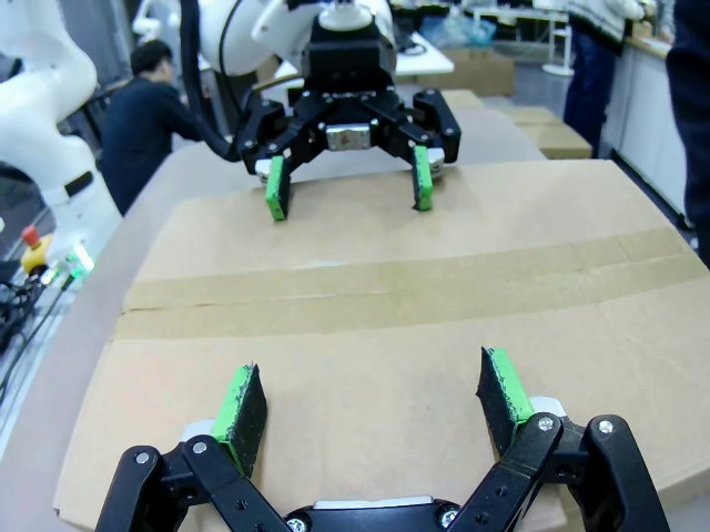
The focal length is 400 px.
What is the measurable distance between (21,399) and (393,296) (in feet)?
2.044

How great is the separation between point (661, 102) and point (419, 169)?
2.051 m

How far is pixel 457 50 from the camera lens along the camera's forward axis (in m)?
2.984

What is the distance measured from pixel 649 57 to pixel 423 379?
2.215 m

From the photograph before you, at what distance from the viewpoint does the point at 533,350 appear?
0.156 meters

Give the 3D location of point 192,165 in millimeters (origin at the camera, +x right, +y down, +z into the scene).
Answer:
(-268, -179, 608)

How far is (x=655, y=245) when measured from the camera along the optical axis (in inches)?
7.63

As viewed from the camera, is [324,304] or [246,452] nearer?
[246,452]

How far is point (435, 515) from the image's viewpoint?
0.070 meters

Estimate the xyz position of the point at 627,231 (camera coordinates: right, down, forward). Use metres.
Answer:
(0.164, -0.027, 0.207)

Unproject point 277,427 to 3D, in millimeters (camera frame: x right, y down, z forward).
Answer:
(-30, 58, 144)

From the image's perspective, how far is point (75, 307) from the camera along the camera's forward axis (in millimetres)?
377

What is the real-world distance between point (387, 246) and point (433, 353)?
0.246 ft

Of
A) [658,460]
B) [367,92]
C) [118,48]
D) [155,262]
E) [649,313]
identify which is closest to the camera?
[658,460]

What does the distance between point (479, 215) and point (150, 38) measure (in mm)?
2431

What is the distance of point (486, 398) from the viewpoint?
13.4 cm

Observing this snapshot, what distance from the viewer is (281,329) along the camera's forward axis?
0.594ft

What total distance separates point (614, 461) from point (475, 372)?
0.266 ft

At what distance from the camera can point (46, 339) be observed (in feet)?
1.745

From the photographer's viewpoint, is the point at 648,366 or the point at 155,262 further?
the point at 155,262

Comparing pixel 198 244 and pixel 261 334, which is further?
pixel 198 244

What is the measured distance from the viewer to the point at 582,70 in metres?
1.709

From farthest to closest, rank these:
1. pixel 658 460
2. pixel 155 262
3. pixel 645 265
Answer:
pixel 155 262 → pixel 645 265 → pixel 658 460
